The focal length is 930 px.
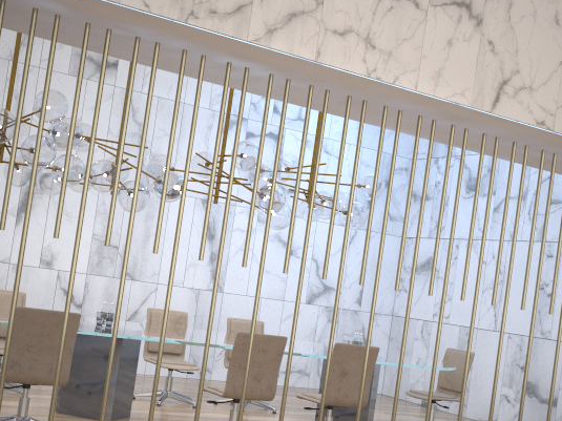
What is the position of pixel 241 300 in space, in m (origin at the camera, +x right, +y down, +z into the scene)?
(-0.57, 1.30, 13.31)

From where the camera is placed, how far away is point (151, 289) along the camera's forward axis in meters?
12.6

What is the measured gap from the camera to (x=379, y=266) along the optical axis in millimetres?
5067

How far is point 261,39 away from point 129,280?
27.8 feet

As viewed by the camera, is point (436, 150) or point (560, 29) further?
point (436, 150)

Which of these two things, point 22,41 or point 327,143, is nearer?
point 22,41

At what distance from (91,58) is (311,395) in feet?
19.3

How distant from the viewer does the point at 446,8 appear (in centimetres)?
496

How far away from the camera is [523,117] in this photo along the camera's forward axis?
5.23 m

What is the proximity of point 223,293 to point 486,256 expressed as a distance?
12.3ft

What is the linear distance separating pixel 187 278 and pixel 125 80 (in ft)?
9.19

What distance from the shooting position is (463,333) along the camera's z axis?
43.0 feet

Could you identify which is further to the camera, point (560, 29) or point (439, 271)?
point (439, 271)

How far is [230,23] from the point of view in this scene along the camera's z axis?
434 centimetres

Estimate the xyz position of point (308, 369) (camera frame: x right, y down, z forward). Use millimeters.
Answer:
(410, 2379, 13853)

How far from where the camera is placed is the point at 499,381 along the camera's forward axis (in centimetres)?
1233

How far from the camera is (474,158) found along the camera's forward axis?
1357 centimetres

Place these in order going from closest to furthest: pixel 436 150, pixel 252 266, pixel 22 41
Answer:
pixel 22 41
pixel 252 266
pixel 436 150

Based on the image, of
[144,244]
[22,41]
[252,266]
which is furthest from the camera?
[252,266]

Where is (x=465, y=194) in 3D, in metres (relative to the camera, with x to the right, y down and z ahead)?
(2.70, -0.23, 13.59)

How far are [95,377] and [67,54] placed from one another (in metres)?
5.25

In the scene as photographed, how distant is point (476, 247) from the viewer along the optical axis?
13192mm

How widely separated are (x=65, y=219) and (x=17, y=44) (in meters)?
4.10
